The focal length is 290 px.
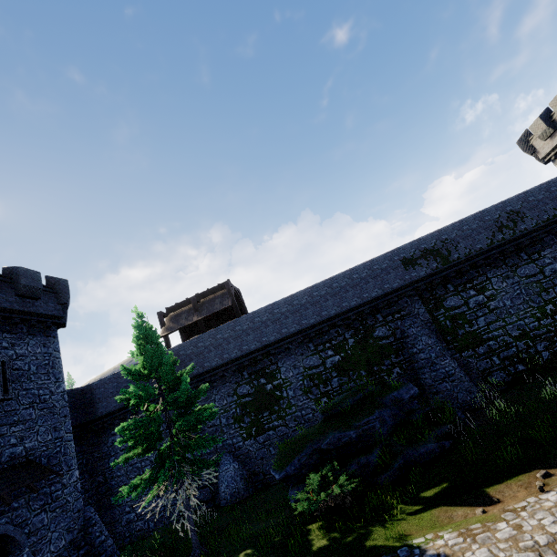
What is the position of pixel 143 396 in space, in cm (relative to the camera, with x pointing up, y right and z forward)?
(-505, -577, 1239)

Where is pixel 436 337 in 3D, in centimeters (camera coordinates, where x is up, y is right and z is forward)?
(-374, 984, 1832)

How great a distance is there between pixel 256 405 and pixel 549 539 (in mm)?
15559

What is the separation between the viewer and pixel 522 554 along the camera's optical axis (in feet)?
20.2

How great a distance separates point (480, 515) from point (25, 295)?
22.9m

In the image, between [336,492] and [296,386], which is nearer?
[336,492]

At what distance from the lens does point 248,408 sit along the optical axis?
1973cm

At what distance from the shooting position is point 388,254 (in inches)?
795

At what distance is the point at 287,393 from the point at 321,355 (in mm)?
3407

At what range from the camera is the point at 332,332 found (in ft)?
65.7

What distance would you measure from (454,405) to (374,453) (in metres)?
6.82

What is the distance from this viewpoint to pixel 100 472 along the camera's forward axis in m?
20.3

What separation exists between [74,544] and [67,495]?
2.26 m

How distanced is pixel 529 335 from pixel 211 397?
2064 centimetres

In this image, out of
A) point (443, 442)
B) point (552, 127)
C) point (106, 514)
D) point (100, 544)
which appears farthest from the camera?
point (552, 127)

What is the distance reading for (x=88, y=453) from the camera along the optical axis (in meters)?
20.5

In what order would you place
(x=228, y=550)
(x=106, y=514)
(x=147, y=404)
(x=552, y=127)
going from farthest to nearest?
(x=552, y=127) → (x=106, y=514) → (x=147, y=404) → (x=228, y=550)

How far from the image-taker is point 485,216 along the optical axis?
64.6 ft

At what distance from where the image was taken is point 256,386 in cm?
1999

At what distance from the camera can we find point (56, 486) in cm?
1497

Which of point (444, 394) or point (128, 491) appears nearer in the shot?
point (128, 491)

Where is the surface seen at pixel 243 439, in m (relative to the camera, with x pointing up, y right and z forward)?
(-10.73, -2.30, 19.27)

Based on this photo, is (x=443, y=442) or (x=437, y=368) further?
(x=437, y=368)
